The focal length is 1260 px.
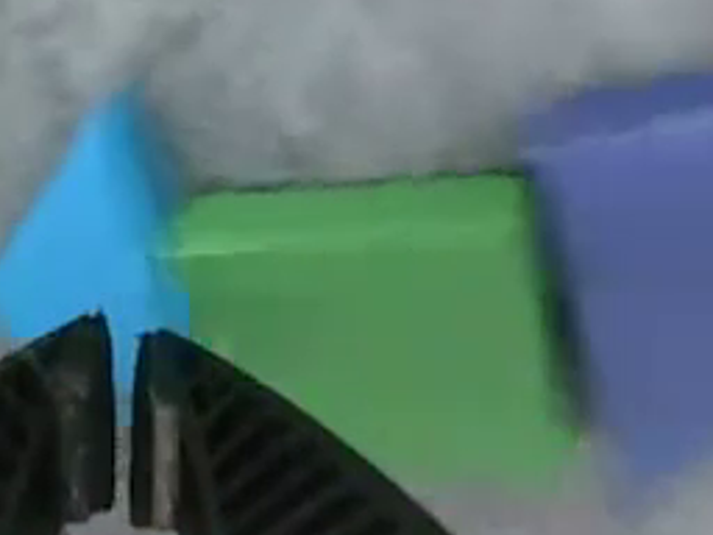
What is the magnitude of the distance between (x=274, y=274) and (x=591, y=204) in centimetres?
3.2

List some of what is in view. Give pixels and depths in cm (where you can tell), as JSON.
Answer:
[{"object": "light blue triangle", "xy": [90, 229]}, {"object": "green square", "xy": [371, 316], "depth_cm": 13.3}]

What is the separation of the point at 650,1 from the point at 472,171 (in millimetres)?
24

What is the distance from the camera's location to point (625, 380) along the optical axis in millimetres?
135

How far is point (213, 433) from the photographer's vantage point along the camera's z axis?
0.11 metres

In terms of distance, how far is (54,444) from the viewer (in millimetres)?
109

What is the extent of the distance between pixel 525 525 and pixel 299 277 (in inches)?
1.79

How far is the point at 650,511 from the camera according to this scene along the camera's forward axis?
0.495ft

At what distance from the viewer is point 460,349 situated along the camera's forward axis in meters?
0.14

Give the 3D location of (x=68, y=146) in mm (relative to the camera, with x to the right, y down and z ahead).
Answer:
(-29, -12, 125)

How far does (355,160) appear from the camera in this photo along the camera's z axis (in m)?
0.12

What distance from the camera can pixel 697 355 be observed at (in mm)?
132

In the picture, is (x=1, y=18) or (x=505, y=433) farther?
(x=505, y=433)

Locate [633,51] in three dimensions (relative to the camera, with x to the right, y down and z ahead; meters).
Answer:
(0.023, -0.018, 0.110)

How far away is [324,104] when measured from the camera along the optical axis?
116 mm
